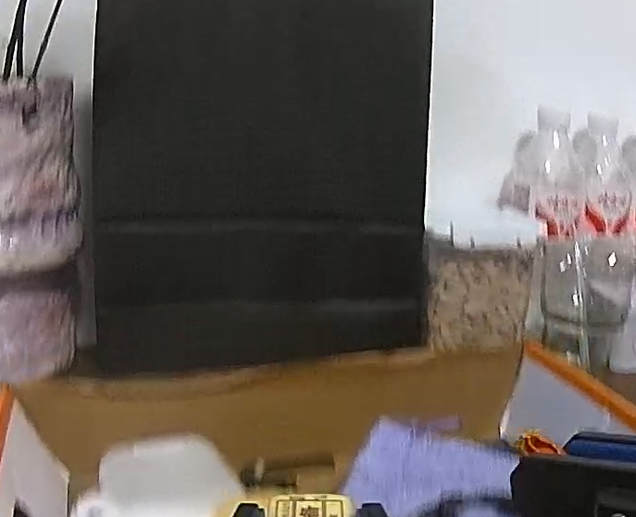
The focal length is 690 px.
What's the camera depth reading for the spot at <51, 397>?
It's 360 millimetres away.

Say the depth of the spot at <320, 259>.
I'd estimate 541 millimetres.

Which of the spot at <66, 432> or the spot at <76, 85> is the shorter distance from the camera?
The spot at <66, 432> is closest.

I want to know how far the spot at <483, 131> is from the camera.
662 millimetres or so.

